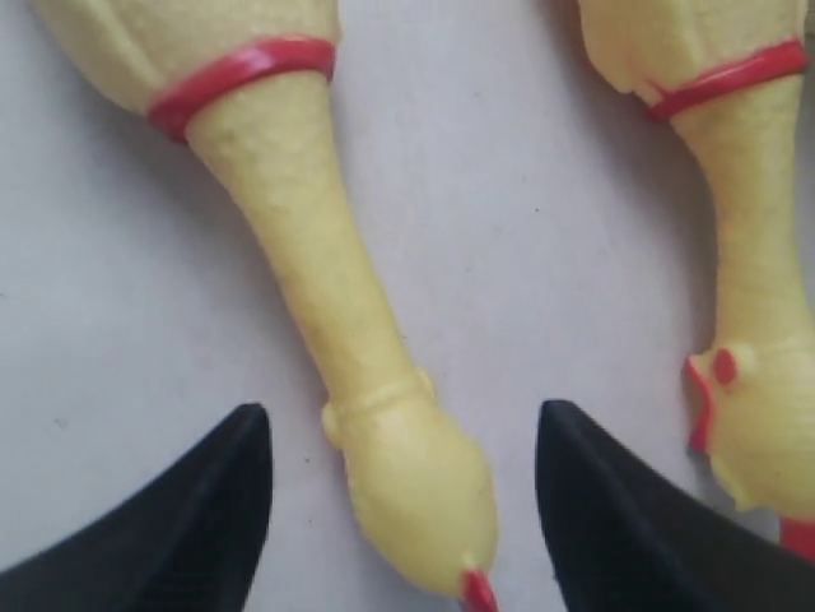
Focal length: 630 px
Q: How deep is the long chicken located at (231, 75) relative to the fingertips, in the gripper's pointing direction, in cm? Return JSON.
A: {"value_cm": 5.3}
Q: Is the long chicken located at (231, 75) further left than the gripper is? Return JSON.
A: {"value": true}
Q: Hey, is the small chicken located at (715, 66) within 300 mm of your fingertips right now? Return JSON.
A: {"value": true}
